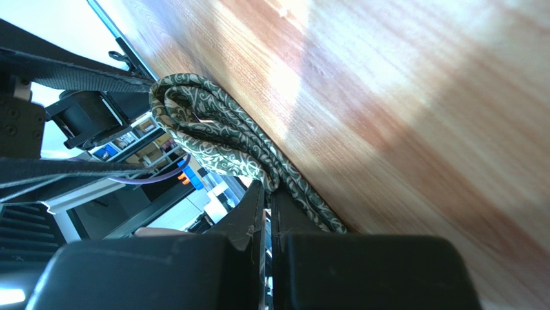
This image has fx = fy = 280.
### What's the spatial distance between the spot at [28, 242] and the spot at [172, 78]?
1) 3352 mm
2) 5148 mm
1

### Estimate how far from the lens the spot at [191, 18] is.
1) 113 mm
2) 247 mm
1

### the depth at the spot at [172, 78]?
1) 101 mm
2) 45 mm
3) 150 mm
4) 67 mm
3

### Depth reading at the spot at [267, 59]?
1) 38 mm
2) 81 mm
2

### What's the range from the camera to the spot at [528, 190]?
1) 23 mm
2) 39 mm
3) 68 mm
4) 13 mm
2

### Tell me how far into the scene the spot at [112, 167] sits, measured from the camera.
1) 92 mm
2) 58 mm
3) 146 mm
3

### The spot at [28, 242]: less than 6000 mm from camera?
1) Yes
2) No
1

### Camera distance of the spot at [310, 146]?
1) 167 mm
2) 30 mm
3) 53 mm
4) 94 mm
4

